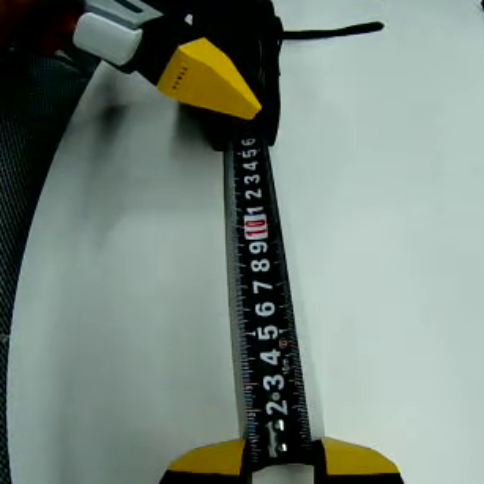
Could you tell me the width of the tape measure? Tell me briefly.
Measured across, the tape measure comes to 0.024 m.

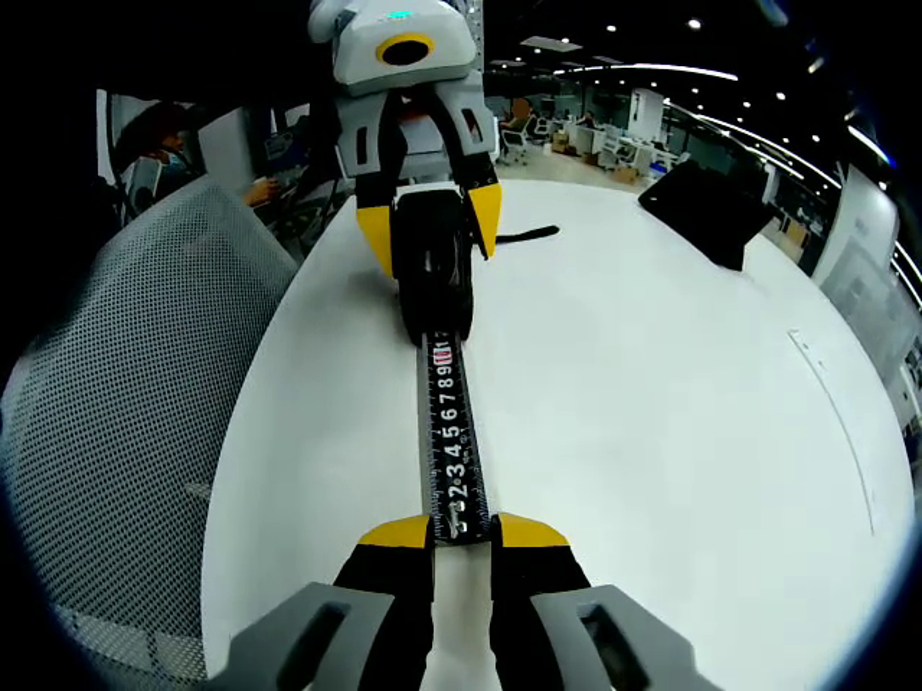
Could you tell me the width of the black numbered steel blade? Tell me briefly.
Measured across, the black numbered steel blade comes to 0.025 m.

